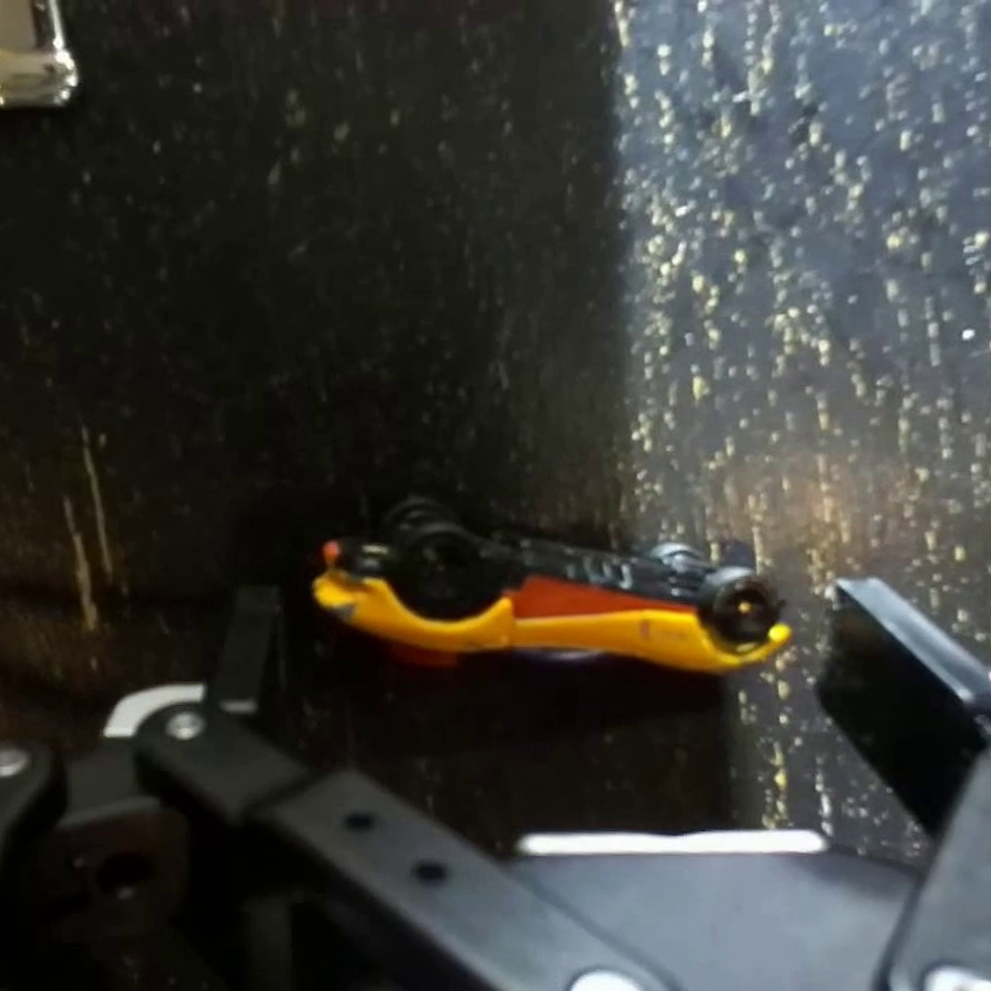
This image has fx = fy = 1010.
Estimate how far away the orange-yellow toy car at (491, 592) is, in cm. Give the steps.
Actual size ≈ 6.9 cm
Edges: (326, 564), (783, 644)
Apparent size = √((783 - 326)² + (644 - 564)²) = 464 px
Depth = focal length × actual size / apparent size = 1010 × 6.9 / 464 = 15.0 cm
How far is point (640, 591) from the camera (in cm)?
14.9
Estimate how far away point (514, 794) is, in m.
0.179
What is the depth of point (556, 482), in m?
0.172
